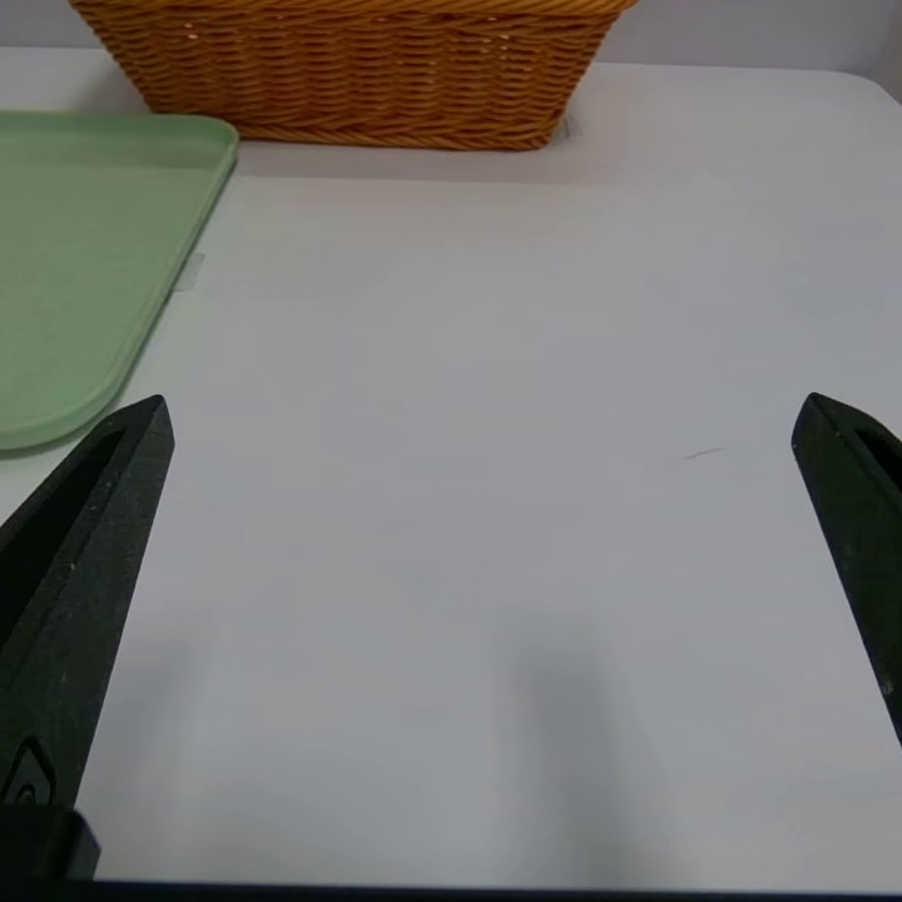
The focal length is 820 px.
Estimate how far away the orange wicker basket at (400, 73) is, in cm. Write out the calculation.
Actual span: about 24.0 cm
Opposite edges: (127, 74), (581, 74)
Span in the image = 581 - 127 = 454 px
Depth = focal length * actual span / span in the image = 820 * 24.0 / 454 = 43.3 cm
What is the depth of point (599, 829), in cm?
17.7
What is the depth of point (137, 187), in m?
0.406
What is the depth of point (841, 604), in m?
0.224
